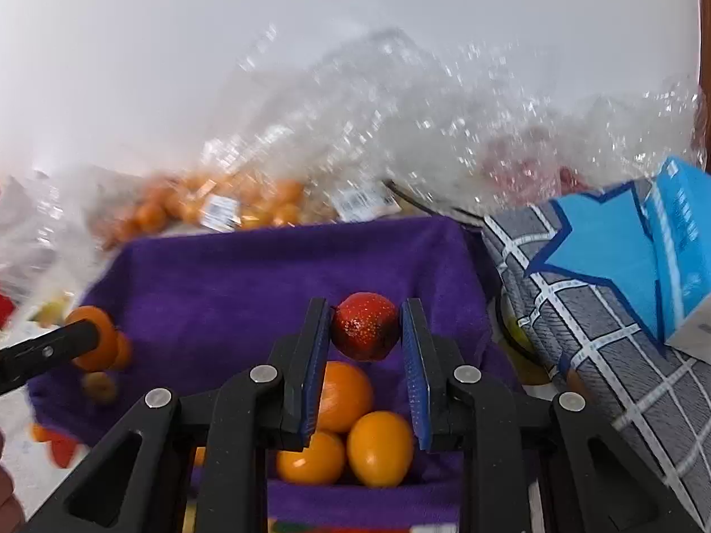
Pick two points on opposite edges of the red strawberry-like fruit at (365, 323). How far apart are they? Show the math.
Actual span ≈ 2.4 cm
Edges: (365, 292), (365, 360)
Span in pixels = 360 - 292 = 68 px
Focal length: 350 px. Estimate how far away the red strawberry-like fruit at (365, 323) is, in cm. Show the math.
Distance from the camera = focal length × actual span / span in pixels = 350 × 2.4 / 68 = 12.4 cm
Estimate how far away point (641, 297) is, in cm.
17.2
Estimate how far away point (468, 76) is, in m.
0.335
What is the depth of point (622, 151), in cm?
30.4
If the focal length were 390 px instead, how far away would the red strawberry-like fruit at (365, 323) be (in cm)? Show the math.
Distance from the camera = focal length × actual span / span in pixels = 390 × 2.4 / 68 = 13.8 cm
